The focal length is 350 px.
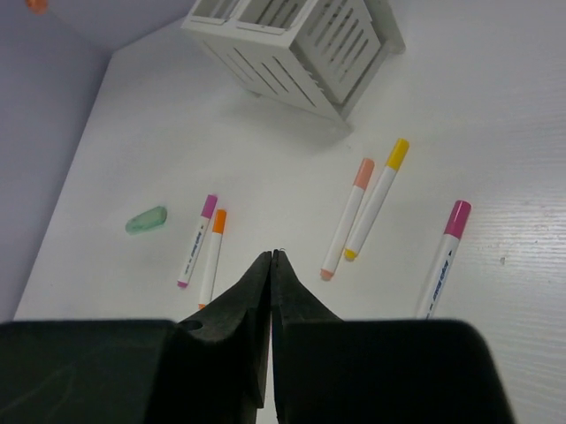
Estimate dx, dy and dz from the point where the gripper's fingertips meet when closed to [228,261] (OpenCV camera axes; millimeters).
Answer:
(-59, 35, 255)

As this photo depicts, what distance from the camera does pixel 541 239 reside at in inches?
9.56

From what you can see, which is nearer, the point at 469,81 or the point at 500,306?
the point at 500,306

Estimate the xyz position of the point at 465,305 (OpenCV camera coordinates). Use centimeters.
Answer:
(13.4, 6.7, 25.6)

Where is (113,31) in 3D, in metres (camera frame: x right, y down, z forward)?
(-0.386, -0.414, 0.780)

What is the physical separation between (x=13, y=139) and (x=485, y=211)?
840mm

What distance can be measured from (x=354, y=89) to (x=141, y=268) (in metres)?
0.367

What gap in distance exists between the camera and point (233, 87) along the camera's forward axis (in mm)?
514

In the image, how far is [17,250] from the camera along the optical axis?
702mm

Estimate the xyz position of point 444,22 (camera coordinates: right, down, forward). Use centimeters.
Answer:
(16.0, -19.3, 34.7)

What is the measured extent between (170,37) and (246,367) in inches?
30.50

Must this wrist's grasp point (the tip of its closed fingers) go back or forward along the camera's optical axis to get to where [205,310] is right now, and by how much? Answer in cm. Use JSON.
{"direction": "back", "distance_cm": 6.2}

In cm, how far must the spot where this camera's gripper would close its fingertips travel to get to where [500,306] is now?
19.0

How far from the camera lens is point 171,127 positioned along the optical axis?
0.573 metres

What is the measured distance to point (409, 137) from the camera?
1.073 feet

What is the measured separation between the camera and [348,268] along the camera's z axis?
0.319 m

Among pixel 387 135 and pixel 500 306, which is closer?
pixel 500 306

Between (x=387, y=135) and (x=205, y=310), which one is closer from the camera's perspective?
(x=205, y=310)

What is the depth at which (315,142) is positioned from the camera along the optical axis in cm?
39.0

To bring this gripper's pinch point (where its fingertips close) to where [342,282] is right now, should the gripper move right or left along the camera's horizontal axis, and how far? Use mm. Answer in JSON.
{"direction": "right", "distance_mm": 58}

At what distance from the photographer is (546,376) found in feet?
0.716

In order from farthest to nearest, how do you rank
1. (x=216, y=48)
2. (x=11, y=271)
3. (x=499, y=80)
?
(x=11, y=271) → (x=216, y=48) → (x=499, y=80)

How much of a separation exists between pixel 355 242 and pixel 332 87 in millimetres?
150

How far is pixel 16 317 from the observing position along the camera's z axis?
2.192ft

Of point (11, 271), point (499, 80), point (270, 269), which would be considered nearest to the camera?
point (270, 269)

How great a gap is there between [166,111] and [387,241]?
0.462 meters

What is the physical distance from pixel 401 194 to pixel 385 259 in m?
0.060
